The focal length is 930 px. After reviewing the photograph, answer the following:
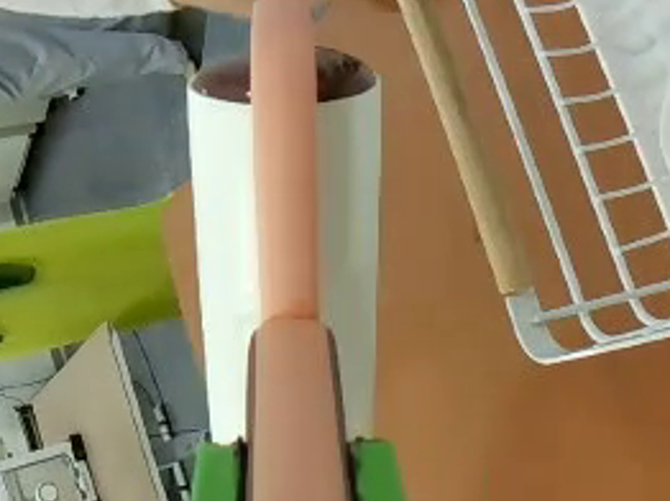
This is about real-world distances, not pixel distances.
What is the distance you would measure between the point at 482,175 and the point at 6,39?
272.6 cm

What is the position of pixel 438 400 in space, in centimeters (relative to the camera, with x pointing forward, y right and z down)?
(68.0, 7.7, 11.1)

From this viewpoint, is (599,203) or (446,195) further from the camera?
(446,195)

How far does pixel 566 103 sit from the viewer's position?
0.47 m

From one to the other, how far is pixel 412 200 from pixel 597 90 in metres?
0.20

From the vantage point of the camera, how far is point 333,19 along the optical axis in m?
0.71

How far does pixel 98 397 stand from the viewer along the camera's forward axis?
2.18m

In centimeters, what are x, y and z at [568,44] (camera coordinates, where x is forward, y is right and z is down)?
(50.6, 13.3, -11.7)

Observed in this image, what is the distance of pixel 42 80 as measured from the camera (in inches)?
117.43

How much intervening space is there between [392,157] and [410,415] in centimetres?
20.2

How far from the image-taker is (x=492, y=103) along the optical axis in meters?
0.57

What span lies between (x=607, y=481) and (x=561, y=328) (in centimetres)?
9.9

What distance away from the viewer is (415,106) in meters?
0.64

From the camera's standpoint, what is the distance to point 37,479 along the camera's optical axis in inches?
97.51

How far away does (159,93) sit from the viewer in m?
3.91

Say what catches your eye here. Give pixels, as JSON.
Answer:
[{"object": "handle", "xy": [310, 463]}, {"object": "white roll", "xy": [349, 233]}]
